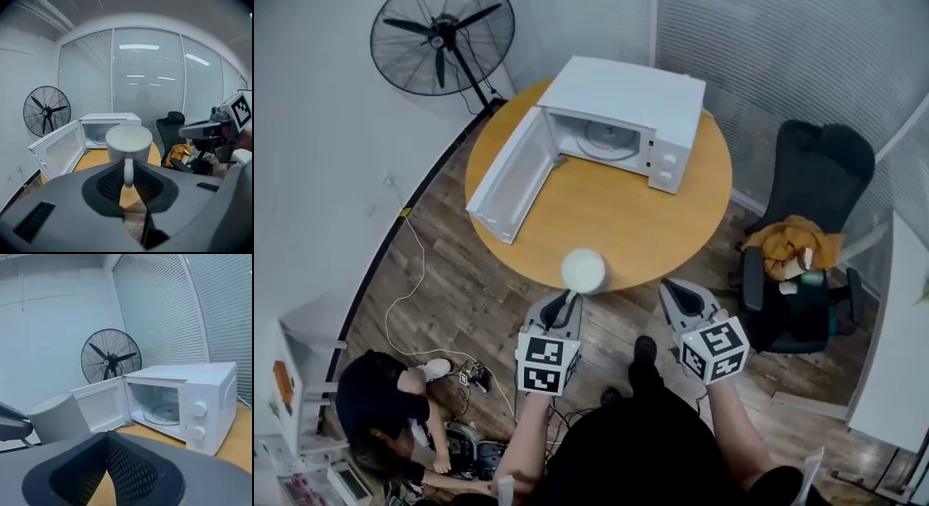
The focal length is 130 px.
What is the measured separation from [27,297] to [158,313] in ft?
5.617

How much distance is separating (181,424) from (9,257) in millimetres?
2413

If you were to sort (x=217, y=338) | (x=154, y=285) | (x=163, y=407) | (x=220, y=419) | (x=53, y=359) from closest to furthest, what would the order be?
(x=220, y=419) < (x=163, y=407) < (x=217, y=338) < (x=154, y=285) < (x=53, y=359)

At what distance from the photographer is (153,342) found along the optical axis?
133.0 centimetres

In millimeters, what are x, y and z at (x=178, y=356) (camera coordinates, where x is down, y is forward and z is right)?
(-194, 1120, 453)

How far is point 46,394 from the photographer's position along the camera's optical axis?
1545 millimetres

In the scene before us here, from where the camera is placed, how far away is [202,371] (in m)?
0.454

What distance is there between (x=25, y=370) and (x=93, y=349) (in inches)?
36.66

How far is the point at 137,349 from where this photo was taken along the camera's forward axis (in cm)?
137.9

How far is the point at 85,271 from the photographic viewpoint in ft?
5.192

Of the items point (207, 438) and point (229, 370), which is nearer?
point (207, 438)

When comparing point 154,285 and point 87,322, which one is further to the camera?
point 87,322

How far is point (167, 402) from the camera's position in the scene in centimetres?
76.0

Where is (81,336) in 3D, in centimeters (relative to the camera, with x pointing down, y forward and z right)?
(-58.3, 165.7, -58.9)

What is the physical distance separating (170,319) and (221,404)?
94.7 cm

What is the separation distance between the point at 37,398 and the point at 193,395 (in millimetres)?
1766

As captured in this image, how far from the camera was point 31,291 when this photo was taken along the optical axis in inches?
51.14

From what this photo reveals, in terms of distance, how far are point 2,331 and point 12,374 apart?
0.600m

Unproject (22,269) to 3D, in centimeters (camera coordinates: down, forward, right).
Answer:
(-159.8, 117.6, -145.8)

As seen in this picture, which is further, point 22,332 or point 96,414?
point 22,332

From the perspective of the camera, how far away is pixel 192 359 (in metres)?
0.999

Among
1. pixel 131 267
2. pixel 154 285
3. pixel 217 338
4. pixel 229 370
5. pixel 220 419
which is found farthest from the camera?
pixel 131 267

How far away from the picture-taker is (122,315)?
1667mm
